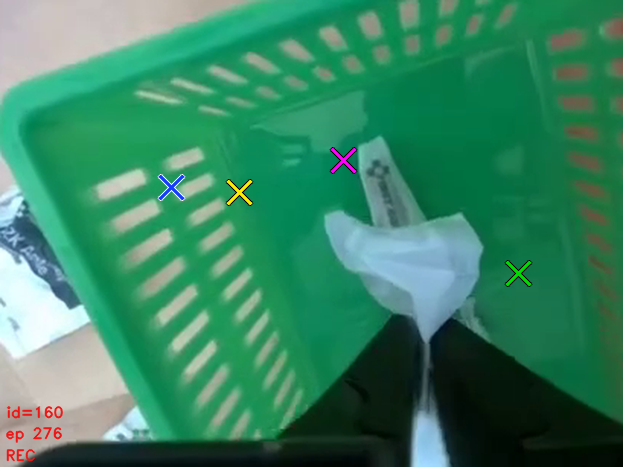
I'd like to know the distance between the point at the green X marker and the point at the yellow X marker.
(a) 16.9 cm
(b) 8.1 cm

(b)

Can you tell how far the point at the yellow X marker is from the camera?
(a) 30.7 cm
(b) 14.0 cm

(b)

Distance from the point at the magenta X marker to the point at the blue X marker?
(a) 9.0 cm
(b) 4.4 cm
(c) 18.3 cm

(b)

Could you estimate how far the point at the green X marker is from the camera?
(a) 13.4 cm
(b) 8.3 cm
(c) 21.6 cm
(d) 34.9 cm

(a)

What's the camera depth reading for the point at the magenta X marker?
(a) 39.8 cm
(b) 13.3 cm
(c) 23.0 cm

(b)

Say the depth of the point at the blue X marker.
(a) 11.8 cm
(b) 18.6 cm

(a)

